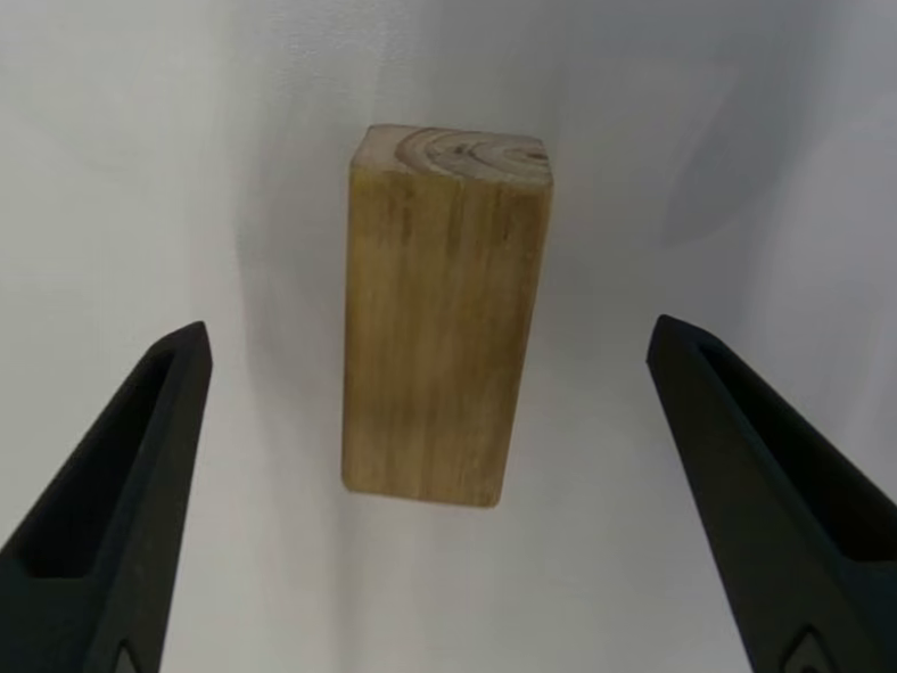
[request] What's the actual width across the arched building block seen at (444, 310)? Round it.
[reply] 3 cm
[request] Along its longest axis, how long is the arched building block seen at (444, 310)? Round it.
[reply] 6 cm
